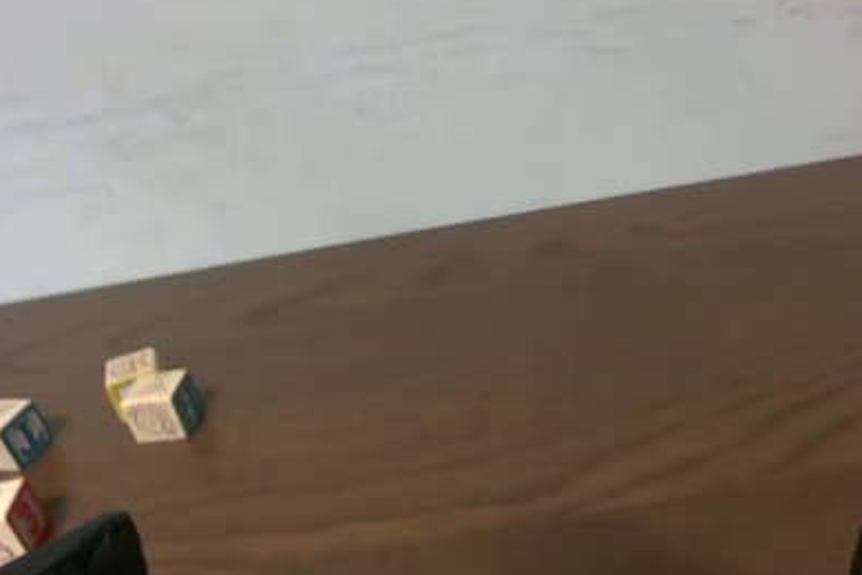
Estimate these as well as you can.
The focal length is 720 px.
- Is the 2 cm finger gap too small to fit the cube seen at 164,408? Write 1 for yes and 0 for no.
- 1
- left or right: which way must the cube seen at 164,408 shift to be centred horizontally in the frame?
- right
